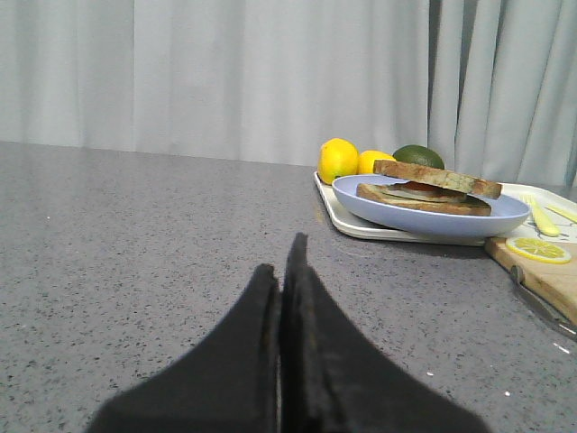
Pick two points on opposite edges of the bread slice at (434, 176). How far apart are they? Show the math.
Actual span: about 14.1 cm
Edges: (374, 163), (501, 191)
Span in the image = sqrt((501 - 374)^2 + (191 - 163)^2) = 130 px
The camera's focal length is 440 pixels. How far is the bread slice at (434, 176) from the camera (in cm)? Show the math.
Distance from the camera = focal length * actual span / span in the image = 440 * 14.1 / 130 = 47.7 cm
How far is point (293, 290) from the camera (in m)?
0.108
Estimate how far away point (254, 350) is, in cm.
7.5
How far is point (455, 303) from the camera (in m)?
0.358
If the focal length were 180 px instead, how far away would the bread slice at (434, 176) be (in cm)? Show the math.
Distance from the camera = focal length * actual span / span in the image = 180 * 14.1 / 130 = 19.5 cm
